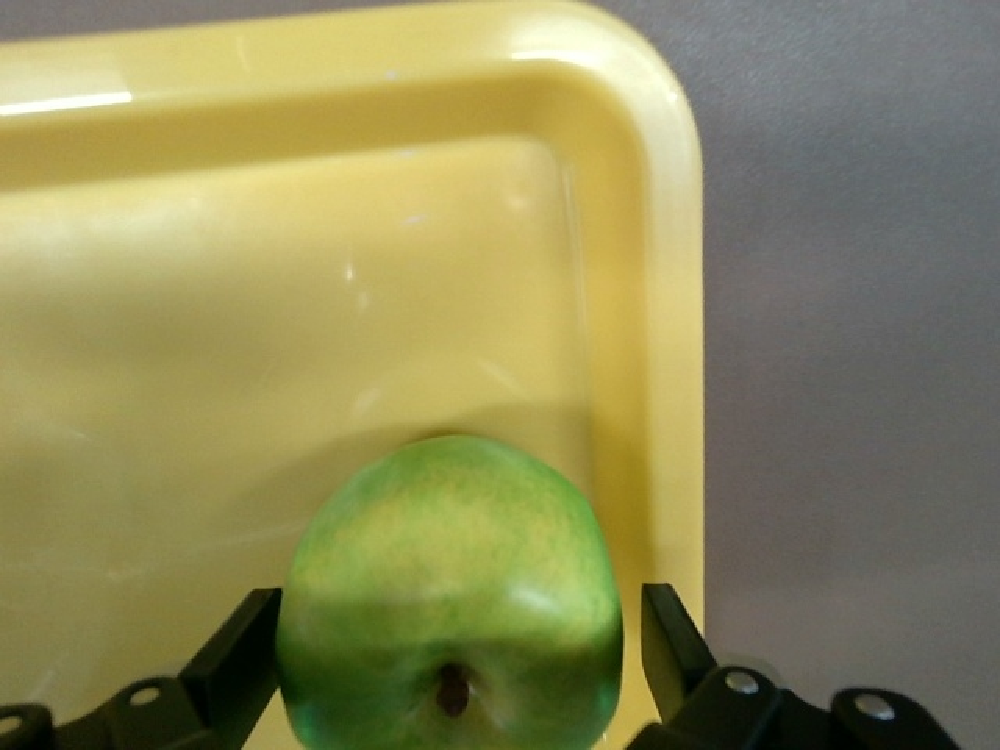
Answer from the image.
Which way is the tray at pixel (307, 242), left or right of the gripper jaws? Left
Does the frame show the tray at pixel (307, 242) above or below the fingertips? Above
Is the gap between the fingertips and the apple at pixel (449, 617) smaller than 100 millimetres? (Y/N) Y
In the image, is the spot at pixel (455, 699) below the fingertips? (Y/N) Y
